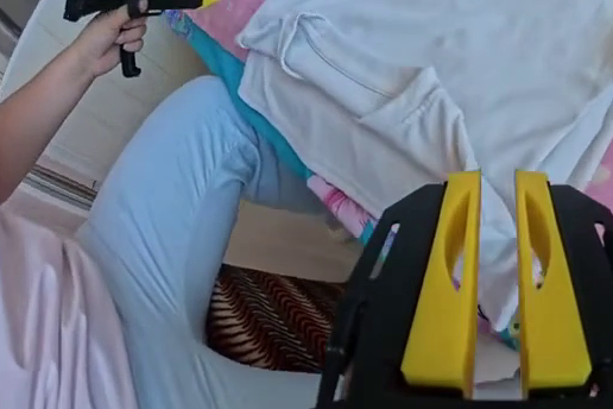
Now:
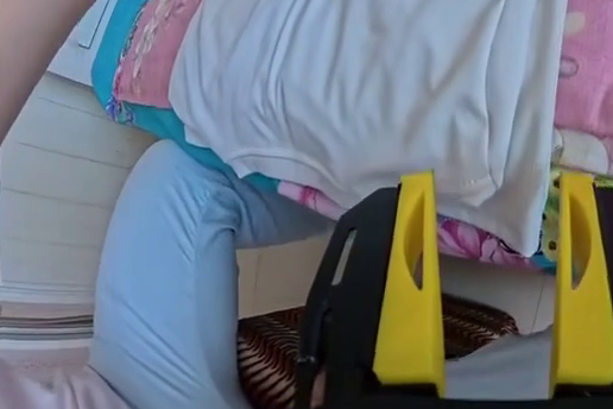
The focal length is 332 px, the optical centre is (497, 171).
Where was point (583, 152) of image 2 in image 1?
hidden
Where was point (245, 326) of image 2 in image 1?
[224, 272]
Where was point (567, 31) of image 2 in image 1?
[594, 179]
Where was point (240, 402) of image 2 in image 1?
[202, 336]
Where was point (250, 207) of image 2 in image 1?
[263, 168]
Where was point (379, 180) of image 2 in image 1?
hidden
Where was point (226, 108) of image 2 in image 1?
[290, 89]
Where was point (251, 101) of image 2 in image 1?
[317, 99]
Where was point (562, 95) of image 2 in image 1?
hidden
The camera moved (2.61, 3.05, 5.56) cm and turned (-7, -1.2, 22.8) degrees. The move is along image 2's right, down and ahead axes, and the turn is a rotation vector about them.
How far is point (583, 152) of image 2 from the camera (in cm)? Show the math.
Match in image 1: hidden, so can't triangulate
Depth by eye ≈ 19.2 cm
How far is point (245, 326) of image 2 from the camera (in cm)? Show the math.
Match in image 1: (224, 272)
Lens distortion: too large to triangulate
Depth by eye ≈ 34.0 cm
